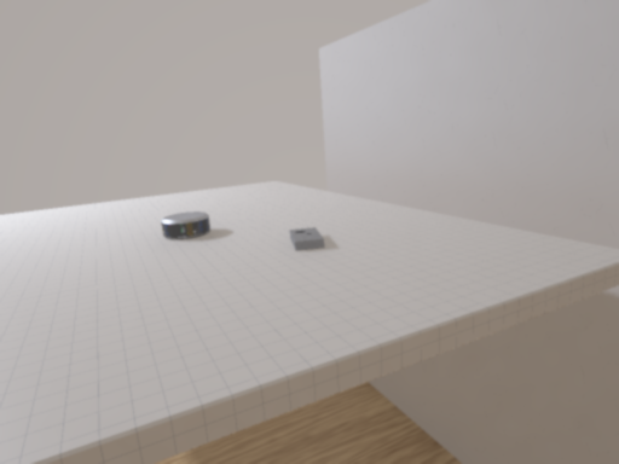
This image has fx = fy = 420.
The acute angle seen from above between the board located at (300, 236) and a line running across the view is 82°.
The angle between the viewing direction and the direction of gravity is 76°.
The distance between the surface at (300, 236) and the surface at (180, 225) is 23 cm.
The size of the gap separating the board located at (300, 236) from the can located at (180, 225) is 17 cm.
